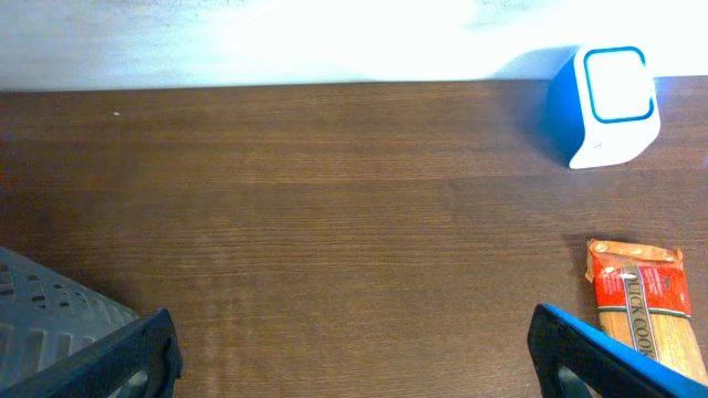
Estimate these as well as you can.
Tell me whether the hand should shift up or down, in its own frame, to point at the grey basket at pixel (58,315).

down

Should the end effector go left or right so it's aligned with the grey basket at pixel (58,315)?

left

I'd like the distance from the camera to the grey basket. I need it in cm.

21.7 centimeters

